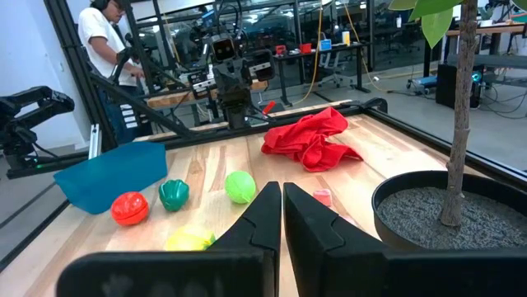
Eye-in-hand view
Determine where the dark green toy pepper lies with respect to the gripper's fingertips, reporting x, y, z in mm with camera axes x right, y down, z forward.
(-156, 54, 338)
